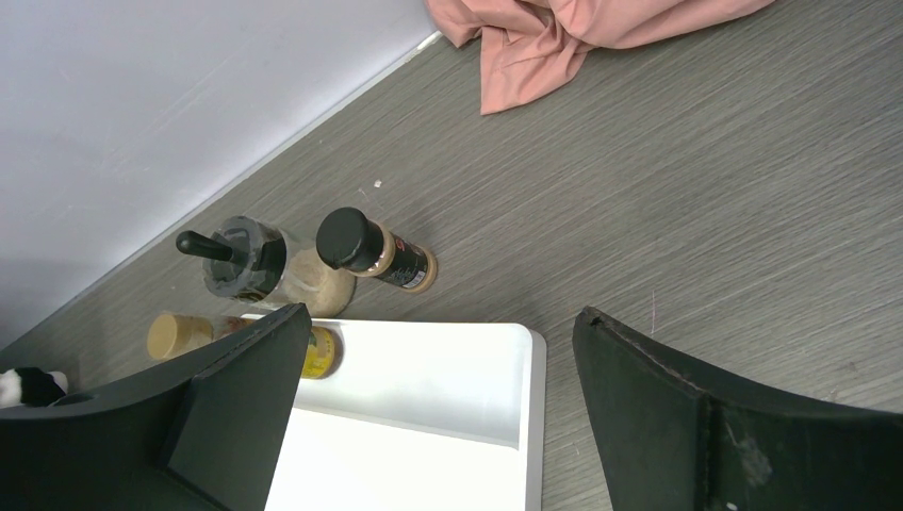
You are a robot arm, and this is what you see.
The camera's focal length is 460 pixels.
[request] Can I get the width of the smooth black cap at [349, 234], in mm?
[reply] 44
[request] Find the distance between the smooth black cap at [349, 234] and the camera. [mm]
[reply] 293
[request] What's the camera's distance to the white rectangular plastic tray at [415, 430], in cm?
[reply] 33.3
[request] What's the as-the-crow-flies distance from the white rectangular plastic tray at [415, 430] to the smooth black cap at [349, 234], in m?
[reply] 0.150
